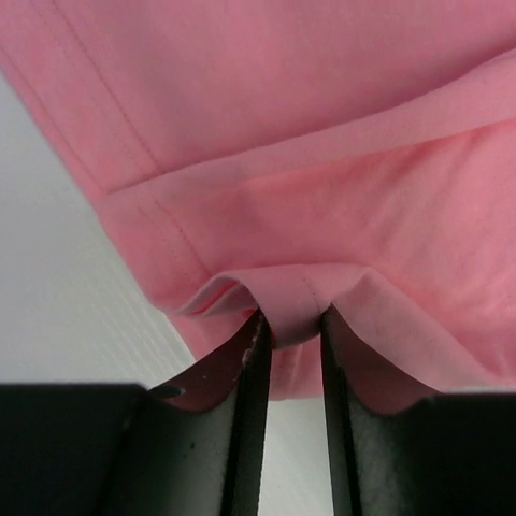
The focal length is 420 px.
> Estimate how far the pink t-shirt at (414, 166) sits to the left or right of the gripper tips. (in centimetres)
4.3cm right
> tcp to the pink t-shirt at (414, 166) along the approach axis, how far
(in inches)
1.6in
